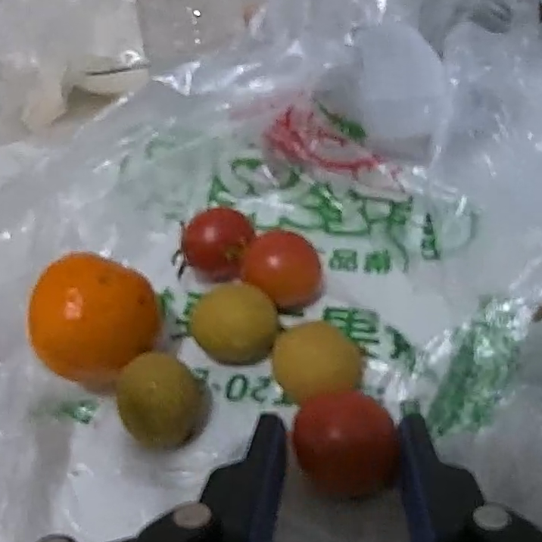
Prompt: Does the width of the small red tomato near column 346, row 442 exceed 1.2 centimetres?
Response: yes

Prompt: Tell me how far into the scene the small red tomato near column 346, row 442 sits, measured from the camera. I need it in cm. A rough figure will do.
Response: Around 11 centimetres.

